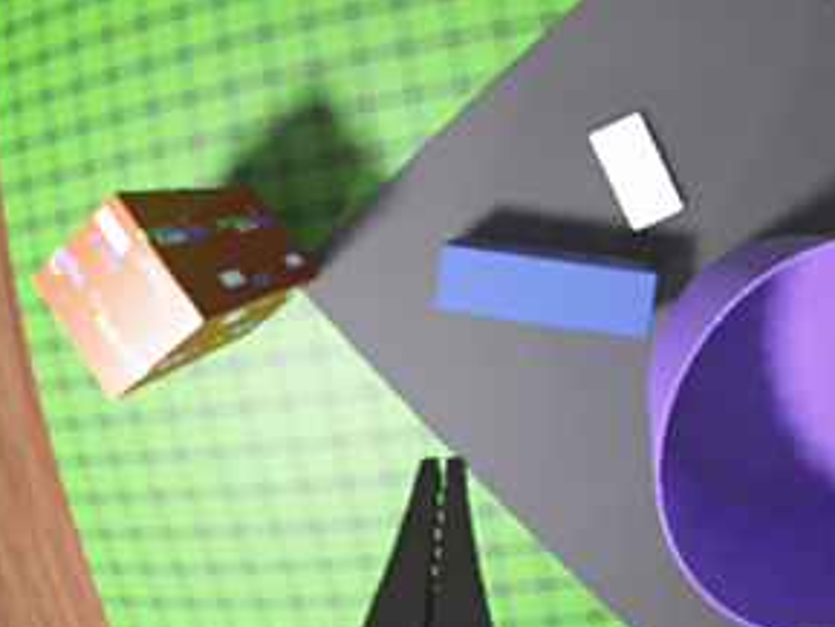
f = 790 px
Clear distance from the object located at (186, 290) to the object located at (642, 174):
195 millimeters
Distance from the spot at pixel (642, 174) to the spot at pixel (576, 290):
91 millimeters
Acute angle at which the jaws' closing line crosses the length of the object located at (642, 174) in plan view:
66°
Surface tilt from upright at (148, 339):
89°
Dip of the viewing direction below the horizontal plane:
75°
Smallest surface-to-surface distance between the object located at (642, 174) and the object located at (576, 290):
20 millimeters
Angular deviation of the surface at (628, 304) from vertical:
90°
